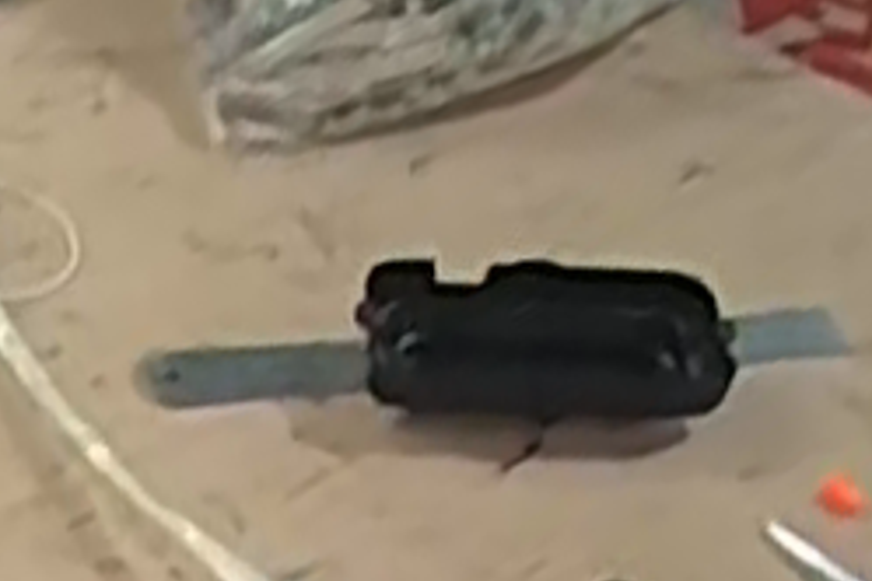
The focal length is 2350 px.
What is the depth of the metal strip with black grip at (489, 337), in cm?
71.5
